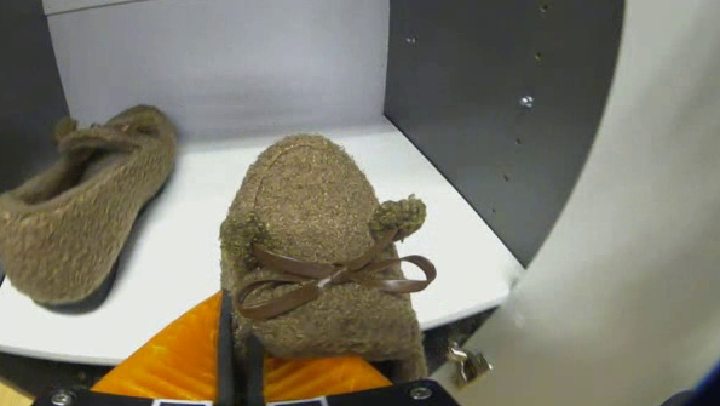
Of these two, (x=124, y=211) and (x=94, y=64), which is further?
(x=94, y=64)

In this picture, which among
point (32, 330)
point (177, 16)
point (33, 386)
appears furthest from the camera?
point (177, 16)

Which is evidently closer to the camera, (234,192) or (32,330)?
(32,330)

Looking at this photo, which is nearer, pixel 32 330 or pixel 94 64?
pixel 32 330

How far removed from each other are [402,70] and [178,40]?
21.7 centimetres

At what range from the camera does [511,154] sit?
23.9 centimetres

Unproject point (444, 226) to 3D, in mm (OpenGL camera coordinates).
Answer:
(63, -21, -287)

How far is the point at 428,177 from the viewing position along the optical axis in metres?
0.337

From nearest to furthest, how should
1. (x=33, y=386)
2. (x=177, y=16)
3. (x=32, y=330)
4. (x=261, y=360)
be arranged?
(x=261, y=360)
(x=32, y=330)
(x=33, y=386)
(x=177, y=16)

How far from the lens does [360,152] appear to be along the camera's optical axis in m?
0.368

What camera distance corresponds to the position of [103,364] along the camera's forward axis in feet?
0.554

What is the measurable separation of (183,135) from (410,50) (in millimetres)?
246

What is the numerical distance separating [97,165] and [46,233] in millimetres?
86

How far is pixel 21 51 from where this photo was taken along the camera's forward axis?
20.3 cm

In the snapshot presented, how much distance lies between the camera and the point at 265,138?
0.373 m

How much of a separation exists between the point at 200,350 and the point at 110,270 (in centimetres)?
14.1

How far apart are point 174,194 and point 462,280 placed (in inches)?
8.84

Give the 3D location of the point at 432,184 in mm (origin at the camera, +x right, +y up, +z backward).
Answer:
(61, 15, -328)

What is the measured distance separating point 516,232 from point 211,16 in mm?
321

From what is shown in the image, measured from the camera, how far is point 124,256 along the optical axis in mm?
227

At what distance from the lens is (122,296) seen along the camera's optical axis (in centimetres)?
20.2

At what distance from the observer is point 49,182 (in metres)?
0.191

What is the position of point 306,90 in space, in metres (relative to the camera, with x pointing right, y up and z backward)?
(-0.051, 0.130, -0.384)
